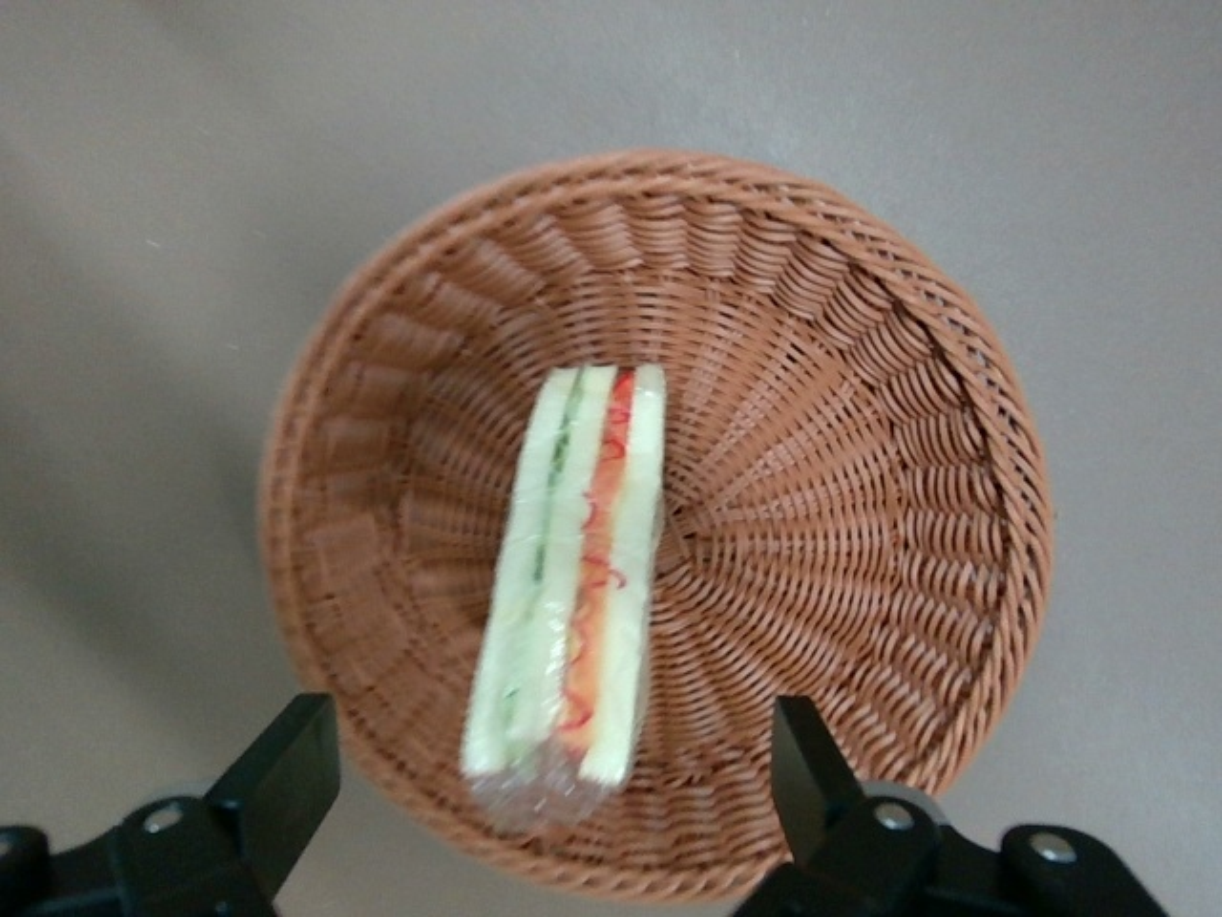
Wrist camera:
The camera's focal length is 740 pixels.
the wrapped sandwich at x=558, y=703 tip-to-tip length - 159 millimetres
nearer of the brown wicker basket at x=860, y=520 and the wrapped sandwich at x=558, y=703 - the wrapped sandwich
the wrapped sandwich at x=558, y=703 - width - 50 millimetres
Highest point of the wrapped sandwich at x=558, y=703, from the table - 127 millimetres
